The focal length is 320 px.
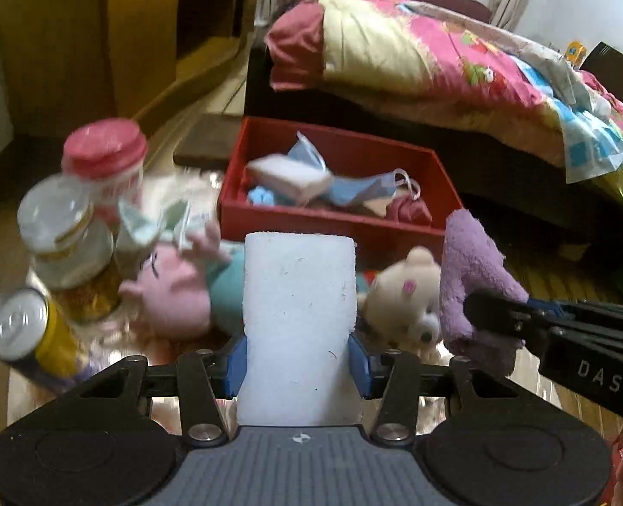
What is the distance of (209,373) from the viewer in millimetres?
90

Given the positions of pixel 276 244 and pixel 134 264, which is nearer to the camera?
pixel 276 244

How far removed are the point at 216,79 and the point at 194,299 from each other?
1.19m

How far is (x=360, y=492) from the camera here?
4.4 cm

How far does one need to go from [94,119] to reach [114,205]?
61.3cm

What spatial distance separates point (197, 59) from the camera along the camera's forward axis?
40.67 inches

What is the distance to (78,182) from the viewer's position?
18.6cm

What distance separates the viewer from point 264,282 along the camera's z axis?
14.4 cm

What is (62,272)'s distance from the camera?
0.598 feet

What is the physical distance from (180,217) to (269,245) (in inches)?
6.09

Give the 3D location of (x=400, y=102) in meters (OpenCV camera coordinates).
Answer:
(0.163, -0.273, 0.519)

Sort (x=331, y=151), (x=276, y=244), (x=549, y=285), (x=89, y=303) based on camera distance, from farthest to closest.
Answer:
(x=549, y=285), (x=331, y=151), (x=89, y=303), (x=276, y=244)

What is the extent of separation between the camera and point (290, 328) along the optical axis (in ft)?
0.45

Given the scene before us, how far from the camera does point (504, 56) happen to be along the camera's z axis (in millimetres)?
505

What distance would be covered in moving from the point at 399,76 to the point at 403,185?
0.23 metres

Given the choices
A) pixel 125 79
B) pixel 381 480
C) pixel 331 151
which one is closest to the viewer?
pixel 381 480

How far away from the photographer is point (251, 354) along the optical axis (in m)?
0.13

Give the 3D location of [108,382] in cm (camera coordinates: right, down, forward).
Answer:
(-6.2, 4.0, 7.8)

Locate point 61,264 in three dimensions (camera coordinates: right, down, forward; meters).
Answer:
(-0.181, 0.007, 0.180)

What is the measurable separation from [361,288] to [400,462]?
244 millimetres

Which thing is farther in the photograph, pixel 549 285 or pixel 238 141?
pixel 549 285

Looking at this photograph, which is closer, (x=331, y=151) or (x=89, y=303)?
(x=89, y=303)

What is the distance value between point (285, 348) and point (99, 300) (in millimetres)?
190
